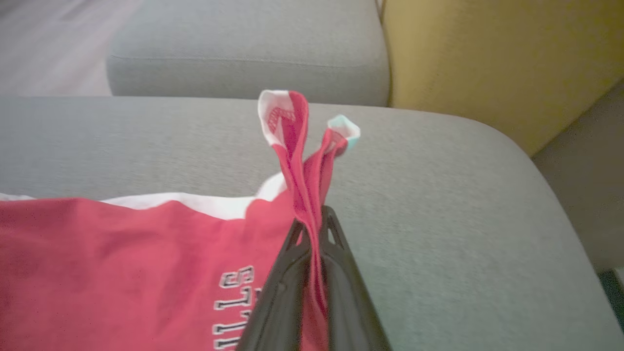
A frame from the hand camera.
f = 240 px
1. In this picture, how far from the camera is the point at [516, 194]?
23.9 cm
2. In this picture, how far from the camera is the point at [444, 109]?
39.5 cm
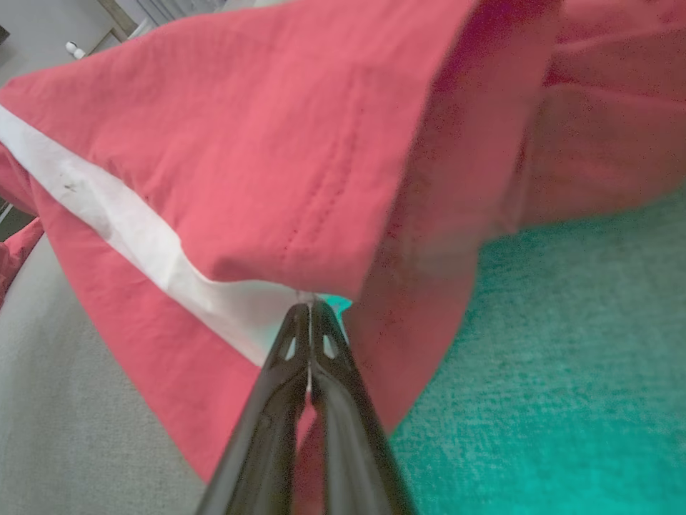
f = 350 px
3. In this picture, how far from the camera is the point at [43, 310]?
26.3 cm
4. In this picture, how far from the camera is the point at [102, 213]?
15.9 cm
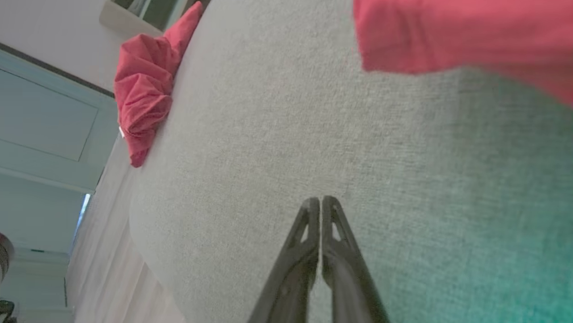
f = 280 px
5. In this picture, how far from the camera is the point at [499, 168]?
8.3 cm
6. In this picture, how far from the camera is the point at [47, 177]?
302.8 cm
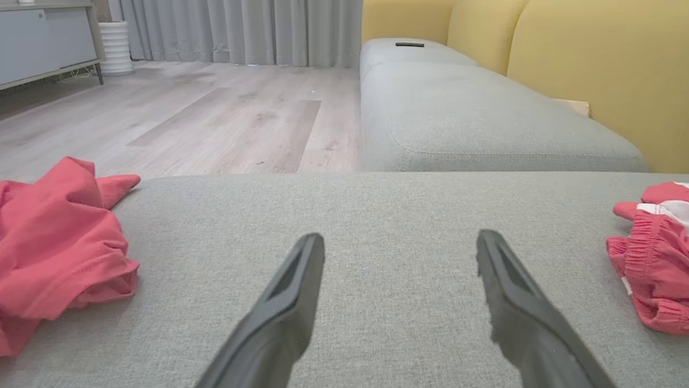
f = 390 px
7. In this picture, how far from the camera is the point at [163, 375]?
24.1 cm
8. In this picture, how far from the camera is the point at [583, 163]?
71.1 cm
